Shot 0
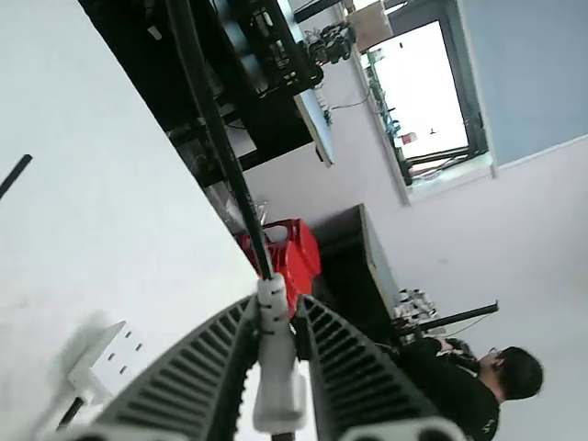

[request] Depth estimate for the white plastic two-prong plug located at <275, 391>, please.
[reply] I'd estimate 12cm.
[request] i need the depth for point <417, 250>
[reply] Roughly 240cm.
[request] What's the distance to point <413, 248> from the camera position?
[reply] That's 240cm.
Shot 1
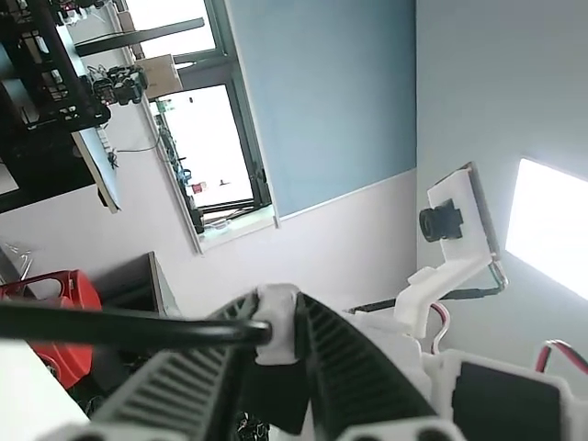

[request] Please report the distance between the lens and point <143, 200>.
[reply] The camera is 205cm from point <143, 200>.
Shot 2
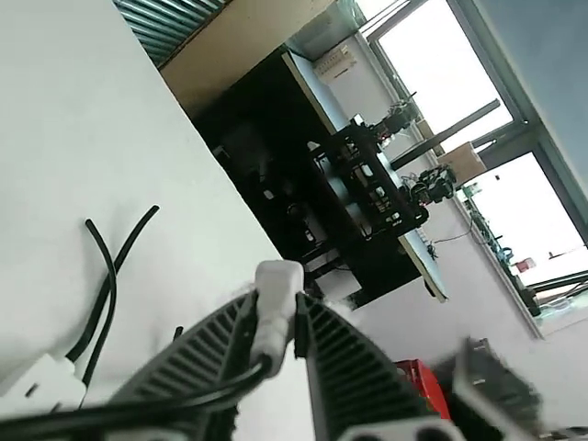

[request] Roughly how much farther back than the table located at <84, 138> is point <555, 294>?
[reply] Point <555, 294> sits 172cm further back.
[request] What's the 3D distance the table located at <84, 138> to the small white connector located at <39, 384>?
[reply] Estimated: 18cm.
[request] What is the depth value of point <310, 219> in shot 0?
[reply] It's about 235cm away.
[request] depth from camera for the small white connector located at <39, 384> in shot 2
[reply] Its depth is about 17cm.
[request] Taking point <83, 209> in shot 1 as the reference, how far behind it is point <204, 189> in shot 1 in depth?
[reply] About 31cm.
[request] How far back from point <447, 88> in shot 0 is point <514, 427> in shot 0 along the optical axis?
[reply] Something like 32cm.
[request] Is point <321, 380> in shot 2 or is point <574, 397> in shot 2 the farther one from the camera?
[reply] point <574, 397> in shot 2
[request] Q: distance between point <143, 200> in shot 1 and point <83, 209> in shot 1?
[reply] I'd say 27cm.
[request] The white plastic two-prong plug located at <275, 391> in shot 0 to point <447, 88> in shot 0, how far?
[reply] That's roughly 218cm.
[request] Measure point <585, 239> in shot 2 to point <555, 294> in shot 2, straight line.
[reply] 30cm
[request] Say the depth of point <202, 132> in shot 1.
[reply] Estimated at 213cm.
